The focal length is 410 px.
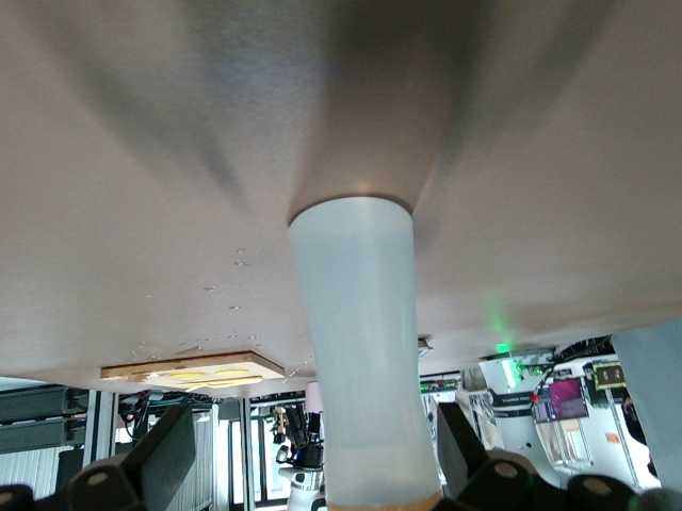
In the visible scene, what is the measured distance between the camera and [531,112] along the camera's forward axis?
6.27 inches

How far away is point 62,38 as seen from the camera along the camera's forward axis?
10.8cm

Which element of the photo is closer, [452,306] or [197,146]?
[197,146]

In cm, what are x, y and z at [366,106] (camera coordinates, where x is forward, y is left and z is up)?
(14.7, -0.8, 5.4)

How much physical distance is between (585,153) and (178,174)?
18.5 centimetres

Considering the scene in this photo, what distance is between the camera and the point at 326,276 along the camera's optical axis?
0.21 metres

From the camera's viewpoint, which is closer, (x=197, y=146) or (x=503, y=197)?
(x=197, y=146)

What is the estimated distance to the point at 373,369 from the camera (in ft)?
0.62

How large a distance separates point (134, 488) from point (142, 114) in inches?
4.49

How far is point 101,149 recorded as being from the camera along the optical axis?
15.2cm

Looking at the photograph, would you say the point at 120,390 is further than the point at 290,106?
Yes

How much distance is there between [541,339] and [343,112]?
3.411 feet

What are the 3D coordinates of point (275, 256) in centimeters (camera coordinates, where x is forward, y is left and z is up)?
(27.6, 4.5, 0.1)

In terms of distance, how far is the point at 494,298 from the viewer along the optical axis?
0.48m

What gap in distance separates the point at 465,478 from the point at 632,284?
0.50m

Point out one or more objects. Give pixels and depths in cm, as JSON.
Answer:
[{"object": "bottle", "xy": [362, 363], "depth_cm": 19.0}]

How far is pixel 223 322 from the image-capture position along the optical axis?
1.447 ft

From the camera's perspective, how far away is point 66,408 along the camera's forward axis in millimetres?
858
